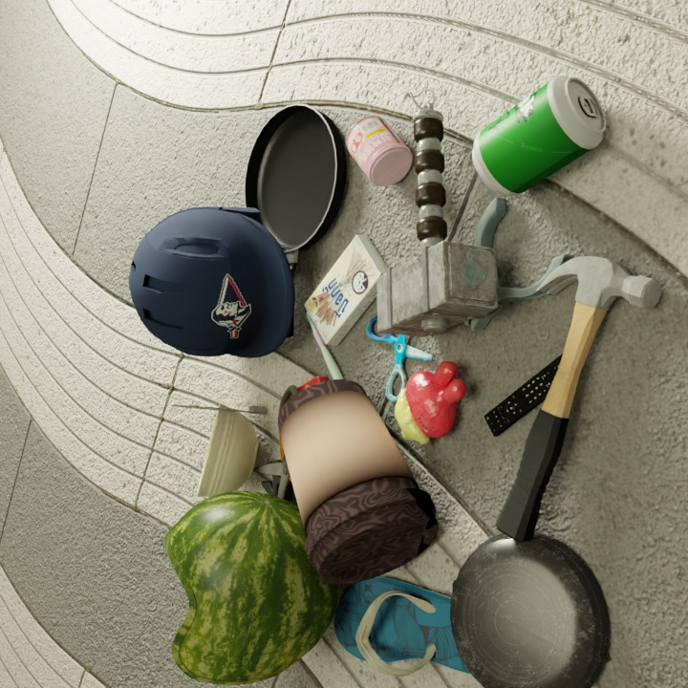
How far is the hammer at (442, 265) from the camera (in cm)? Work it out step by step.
Opposite edges: (429, 106), (429, 336)
Actual size across the line of sight ≈ 28.8 cm
Size in pixels = 336 - 106 = 230 px
Focal length ≈ 880 px
Depth = focal length * actual size / size in pixels = 880 * 28.8 / 230 = 110.2 cm
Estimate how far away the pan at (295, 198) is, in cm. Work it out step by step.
Opposite edges: (292, 105), (292, 271)
Actual size across the line of sight ≈ 25.3 cm
Size in pixels = 271 - 105 = 166 px
Depth = focal length * actual size / size in pixels = 880 * 25.3 / 166 = 134.1 cm
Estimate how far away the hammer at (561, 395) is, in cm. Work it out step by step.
Opposite edges: (644, 275), (504, 535)
Actual size across the line of sight ≈ 33.0 cm
Size in pixels = sqrt((644 - 504)^2 + (535 - 275)^2) = 295 px
Depth = focal length * actual size / size in pixels = 880 * 33.0 / 295 = 98.4 cm
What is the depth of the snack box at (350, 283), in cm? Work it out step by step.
Opposite edges: (377, 250), (317, 331)
Actual size across the line of sight ≈ 14.5 cm
Size in pixels = sqrt((377 - 317)^2 + (331 - 250)^2) = 101 px
Depth = focal length * actual size / size in pixels = 880 * 14.5 / 101 = 126.3 cm
